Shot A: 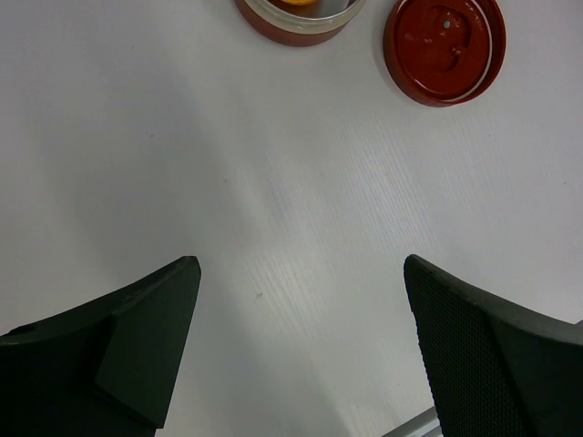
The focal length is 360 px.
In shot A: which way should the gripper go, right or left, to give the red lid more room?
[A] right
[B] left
[B] left
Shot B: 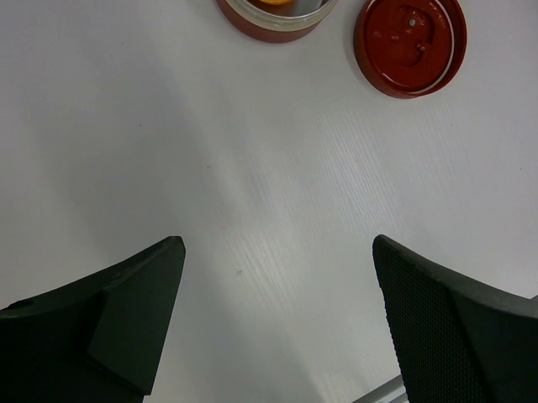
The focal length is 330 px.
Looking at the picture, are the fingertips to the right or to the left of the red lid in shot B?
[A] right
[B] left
[B] left
